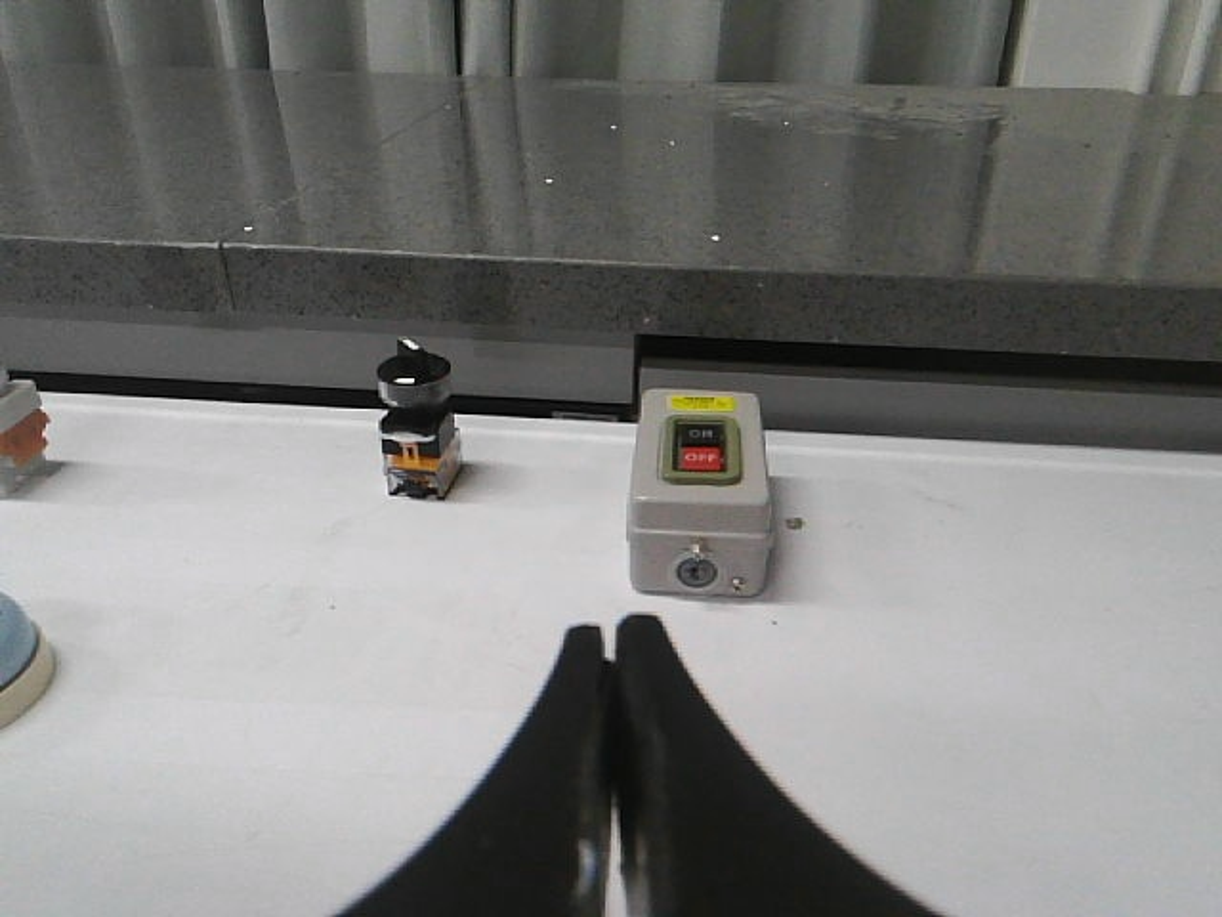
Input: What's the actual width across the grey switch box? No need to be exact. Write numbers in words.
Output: Five centimetres
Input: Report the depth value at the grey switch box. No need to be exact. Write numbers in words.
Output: Thirty-seven centimetres
